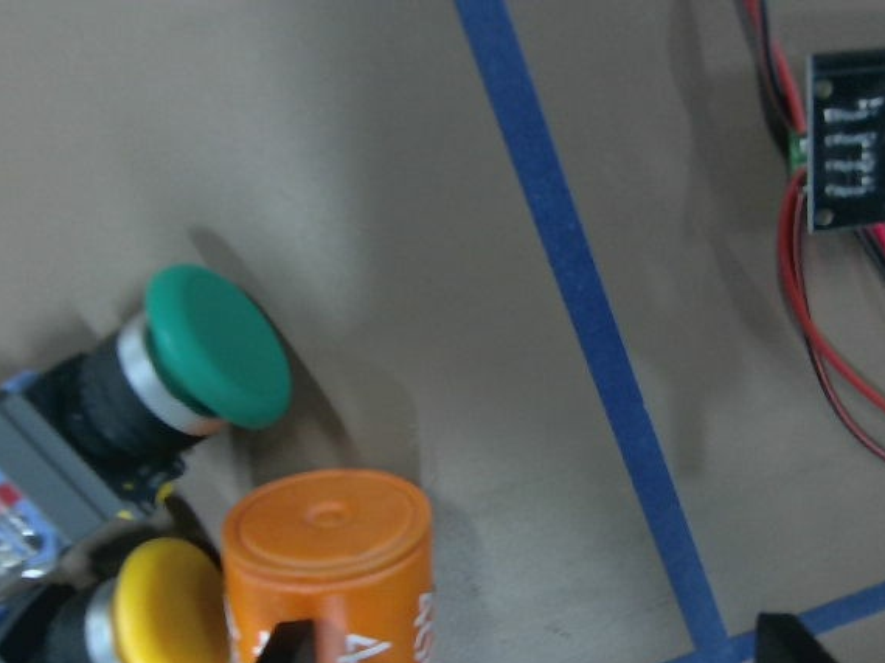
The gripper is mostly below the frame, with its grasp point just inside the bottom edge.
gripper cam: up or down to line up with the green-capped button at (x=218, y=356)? Up.
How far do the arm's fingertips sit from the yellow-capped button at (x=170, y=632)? About 8.2 cm.
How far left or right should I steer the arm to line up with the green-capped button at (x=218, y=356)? Left 6.4 cm.
